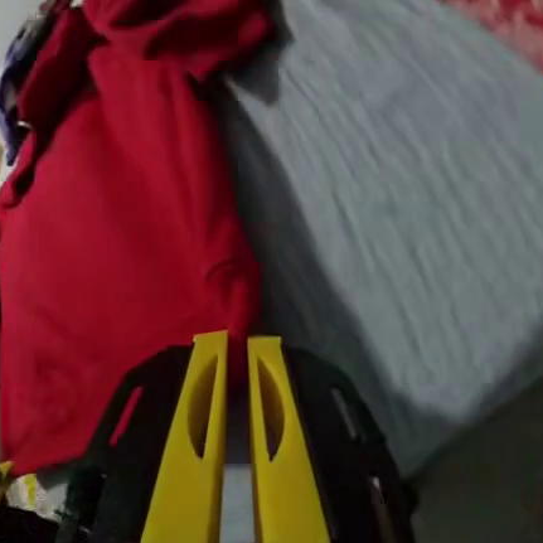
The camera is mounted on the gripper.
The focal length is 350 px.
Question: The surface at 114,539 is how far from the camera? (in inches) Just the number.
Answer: 1.9

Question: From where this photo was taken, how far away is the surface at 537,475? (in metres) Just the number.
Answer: 0.649

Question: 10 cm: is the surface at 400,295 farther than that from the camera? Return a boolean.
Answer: True

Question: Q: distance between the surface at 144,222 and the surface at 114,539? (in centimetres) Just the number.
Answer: 25.7

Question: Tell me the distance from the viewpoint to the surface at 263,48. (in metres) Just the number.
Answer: 0.264

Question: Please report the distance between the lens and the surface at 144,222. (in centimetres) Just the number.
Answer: 27.7

